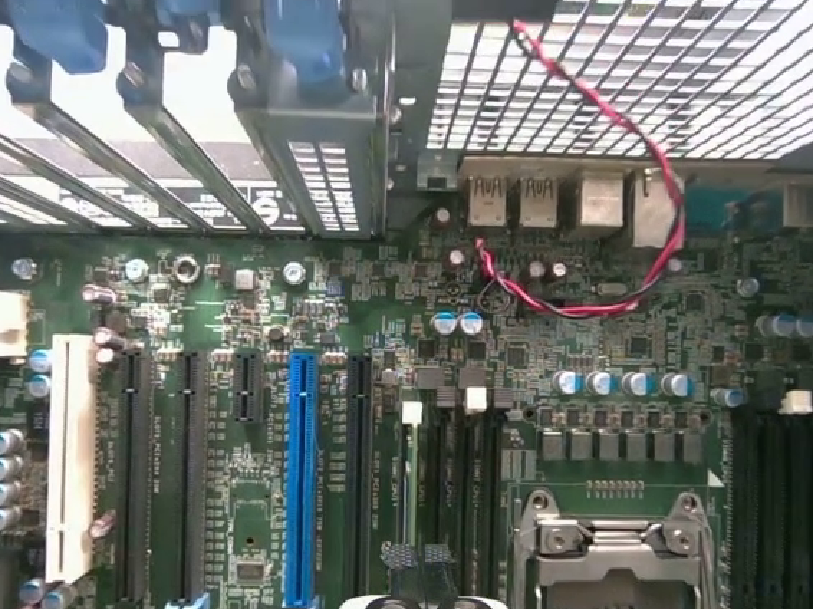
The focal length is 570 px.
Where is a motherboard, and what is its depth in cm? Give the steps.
Pixel: (315, 407)
Opposite edges: (25, 460), (793, 435)
Apparent size = sqrt((793 - 25)^2 + (460 - 435)^2) = 768 px
Real size ≈ 28.8 cm
Depth = focal length * real size / apparent size = 570 * 28.8 / 768 = 21.4 cm
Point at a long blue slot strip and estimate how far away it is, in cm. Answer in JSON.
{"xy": [302, 364], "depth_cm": 20.3}
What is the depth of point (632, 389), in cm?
20.6
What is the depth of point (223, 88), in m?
0.105
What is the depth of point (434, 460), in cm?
21.0
